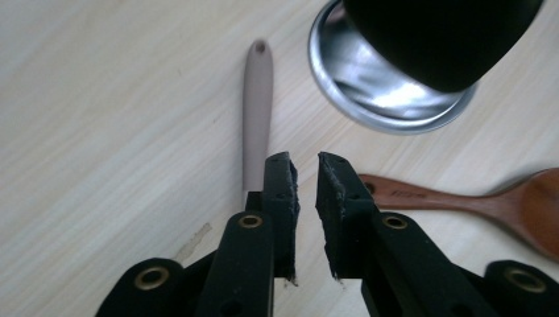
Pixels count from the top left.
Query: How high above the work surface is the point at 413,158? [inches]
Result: Its height is 0.0 inches.
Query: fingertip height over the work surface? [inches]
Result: The drop is 3.8 inches.
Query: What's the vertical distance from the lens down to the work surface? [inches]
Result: It's 8.2 inches up.
